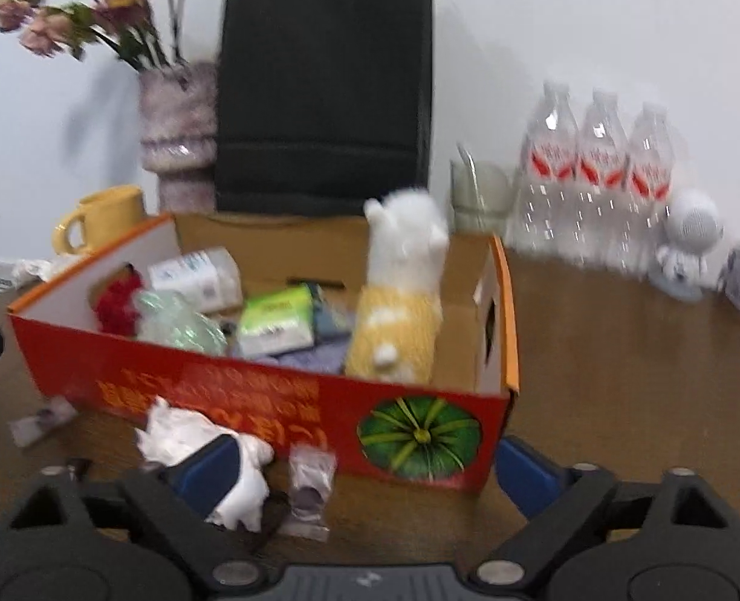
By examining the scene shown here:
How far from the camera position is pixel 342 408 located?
0.208 meters

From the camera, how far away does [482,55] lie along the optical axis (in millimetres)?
502

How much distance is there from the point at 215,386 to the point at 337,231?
230mm

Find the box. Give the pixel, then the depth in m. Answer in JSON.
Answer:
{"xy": [261, 392], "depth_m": 0.214}

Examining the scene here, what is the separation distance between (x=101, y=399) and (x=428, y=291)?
23.3cm

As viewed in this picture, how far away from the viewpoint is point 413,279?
0.292 meters

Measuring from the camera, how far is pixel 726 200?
469mm

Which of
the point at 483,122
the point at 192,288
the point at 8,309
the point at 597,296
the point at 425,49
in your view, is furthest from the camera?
the point at 483,122

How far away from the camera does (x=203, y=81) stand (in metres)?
0.517

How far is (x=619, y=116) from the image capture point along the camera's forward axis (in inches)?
18.66

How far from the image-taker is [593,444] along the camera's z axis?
0.257 metres

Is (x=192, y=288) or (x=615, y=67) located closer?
(x=192, y=288)

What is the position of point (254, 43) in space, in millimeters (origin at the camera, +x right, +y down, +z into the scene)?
(-137, -310, 464)

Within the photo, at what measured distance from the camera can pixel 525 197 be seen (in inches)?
20.36

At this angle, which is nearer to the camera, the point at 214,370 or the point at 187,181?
the point at 214,370

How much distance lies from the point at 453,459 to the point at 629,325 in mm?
303

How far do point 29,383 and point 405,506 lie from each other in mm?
313

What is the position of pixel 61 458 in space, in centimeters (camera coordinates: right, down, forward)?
(-19.7, 9.6, 22.3)
